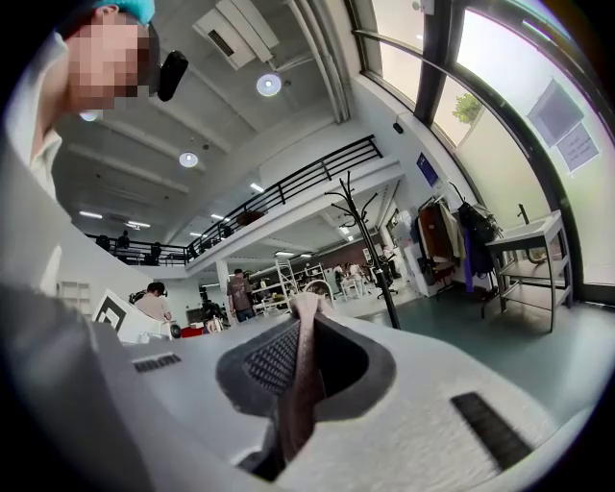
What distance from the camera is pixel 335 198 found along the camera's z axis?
2.844 m

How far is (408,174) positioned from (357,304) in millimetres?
3839

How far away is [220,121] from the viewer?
10.492 feet

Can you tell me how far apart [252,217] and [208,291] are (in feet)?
16.606

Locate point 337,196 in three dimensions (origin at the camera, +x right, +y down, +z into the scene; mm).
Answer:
(588, -900, 2832)

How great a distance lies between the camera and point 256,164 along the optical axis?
4.041 meters

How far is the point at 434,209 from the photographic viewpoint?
1.460 meters

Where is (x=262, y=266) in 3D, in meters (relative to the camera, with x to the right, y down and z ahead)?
(-2.114, 1.178, 6.530)

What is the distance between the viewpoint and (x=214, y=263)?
4312mm

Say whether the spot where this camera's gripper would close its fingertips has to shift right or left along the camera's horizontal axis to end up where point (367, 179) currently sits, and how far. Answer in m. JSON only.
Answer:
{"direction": "right", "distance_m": 1.167}

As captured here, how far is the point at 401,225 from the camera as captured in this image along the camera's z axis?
2626 mm

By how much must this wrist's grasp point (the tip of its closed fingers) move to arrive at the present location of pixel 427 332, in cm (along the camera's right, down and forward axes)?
(141.9, 103.0, 117.7)

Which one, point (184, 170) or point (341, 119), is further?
point (184, 170)

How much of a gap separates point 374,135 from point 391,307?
3.579m

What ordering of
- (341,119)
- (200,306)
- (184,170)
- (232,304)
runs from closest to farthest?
(232,304) < (341,119) < (184,170) < (200,306)

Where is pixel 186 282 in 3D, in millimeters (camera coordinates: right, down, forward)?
(-5790, 1947, 5637)

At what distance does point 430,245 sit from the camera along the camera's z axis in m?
1.574

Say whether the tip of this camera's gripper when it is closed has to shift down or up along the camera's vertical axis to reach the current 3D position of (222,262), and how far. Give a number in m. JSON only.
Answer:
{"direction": "down", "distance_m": 0.616}

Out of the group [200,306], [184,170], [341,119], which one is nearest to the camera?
[341,119]

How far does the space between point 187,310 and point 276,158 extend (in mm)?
7353

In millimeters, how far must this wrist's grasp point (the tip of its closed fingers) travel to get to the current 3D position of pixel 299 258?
5802

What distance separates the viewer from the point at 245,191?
509.2cm

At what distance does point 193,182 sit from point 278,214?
475.9cm

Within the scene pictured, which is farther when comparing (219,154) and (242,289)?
(219,154)

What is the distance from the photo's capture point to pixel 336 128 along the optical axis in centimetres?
331.6

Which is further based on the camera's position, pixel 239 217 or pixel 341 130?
pixel 239 217

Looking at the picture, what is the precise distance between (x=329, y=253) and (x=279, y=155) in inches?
164.97
